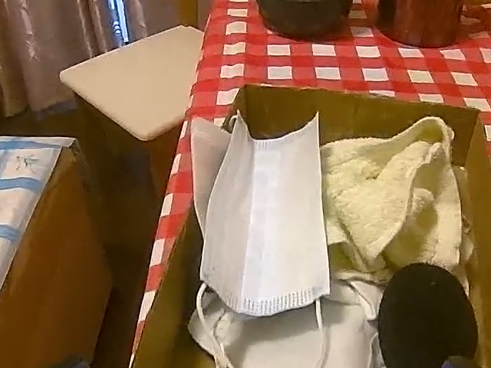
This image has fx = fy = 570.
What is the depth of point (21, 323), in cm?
85.5
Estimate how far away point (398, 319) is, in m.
0.333
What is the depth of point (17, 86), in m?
1.852
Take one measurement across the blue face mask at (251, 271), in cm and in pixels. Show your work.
Actual size: about 7.4 cm
Edges: (200, 273), (328, 270)
Apparent size = sqrt((328 - 200)^2 + (273 - 270)^2) = 128 px
